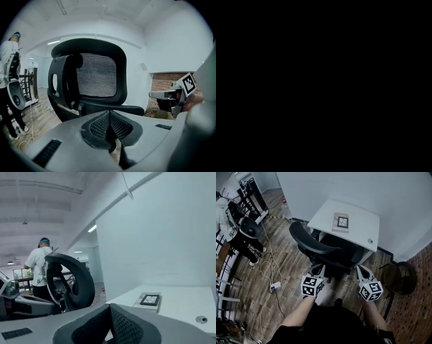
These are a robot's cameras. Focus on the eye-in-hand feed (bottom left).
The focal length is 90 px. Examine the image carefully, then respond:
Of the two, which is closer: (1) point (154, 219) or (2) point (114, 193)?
(1) point (154, 219)

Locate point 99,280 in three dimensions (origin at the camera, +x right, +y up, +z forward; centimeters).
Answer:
(-53.6, -145.1, 539.7)

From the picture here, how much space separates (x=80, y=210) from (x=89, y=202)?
630 millimetres

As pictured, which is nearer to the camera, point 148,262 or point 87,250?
point 148,262

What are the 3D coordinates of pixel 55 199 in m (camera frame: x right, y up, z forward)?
(-2.024, 2.231, 2.749)

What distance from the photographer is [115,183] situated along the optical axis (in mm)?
1326

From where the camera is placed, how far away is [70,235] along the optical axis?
11.532 feet

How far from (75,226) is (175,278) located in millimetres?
3160

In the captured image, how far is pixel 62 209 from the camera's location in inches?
124.30

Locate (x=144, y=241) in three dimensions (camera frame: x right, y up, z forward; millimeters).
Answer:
(482, 215, 1103)

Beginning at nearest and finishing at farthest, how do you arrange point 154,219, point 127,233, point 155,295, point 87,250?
point 155,295, point 154,219, point 127,233, point 87,250

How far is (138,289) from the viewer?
1000 millimetres

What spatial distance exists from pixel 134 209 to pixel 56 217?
4260 millimetres

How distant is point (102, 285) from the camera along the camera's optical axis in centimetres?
446.7

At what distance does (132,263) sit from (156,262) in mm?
377

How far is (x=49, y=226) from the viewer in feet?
13.506

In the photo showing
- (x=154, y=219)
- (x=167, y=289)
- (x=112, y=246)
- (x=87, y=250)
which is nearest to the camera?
(x=167, y=289)

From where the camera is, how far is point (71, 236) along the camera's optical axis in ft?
10.902

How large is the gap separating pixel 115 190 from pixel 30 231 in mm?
5188

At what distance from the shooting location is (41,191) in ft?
7.060

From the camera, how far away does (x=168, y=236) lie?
0.856m

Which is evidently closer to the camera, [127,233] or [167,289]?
[167,289]

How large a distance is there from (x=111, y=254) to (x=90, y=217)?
1.177m
